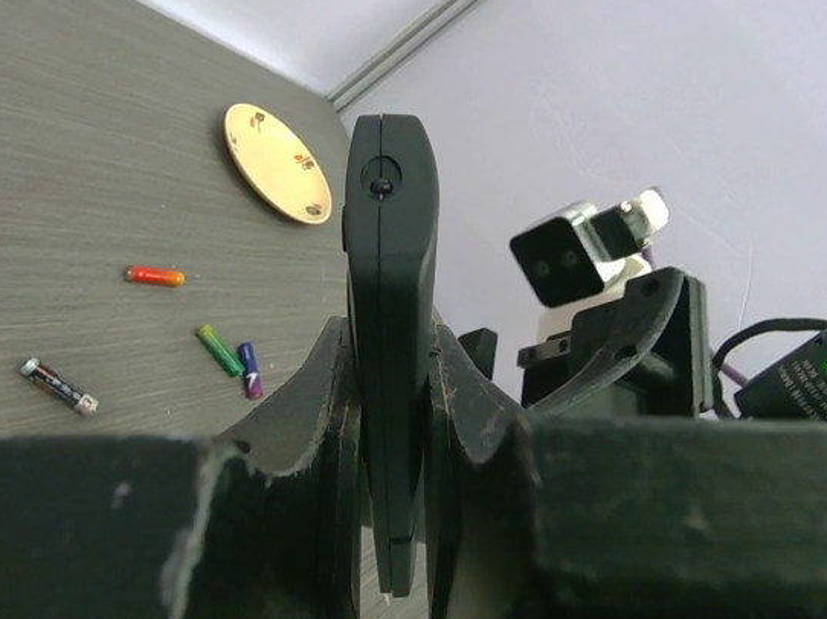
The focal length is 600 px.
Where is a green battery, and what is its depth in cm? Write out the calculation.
Position in the image: (208, 334)
Edge pixels: (201, 327), (240, 374)
Span in pixels = √((240 − 201)² + (374 − 327)²) = 61 px
Actual span ≈ 4.3 cm
Distance = focal length × actual span ÷ span in pixels = 600 × 4.3 ÷ 61 = 42.3 cm
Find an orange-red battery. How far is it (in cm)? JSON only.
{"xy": [153, 276], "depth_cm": 40.8}
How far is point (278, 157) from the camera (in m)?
0.663
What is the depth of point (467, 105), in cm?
86.5
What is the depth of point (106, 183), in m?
0.432
